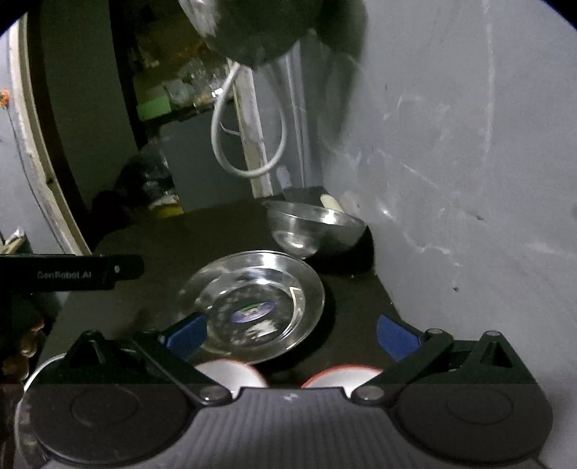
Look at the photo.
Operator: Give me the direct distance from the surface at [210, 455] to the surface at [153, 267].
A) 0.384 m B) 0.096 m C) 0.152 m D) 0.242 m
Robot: A
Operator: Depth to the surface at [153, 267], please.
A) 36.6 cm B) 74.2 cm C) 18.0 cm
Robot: A
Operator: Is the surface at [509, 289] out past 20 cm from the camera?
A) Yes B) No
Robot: B
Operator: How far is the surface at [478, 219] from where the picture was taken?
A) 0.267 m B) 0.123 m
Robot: B
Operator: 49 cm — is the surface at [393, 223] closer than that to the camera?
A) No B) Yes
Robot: B
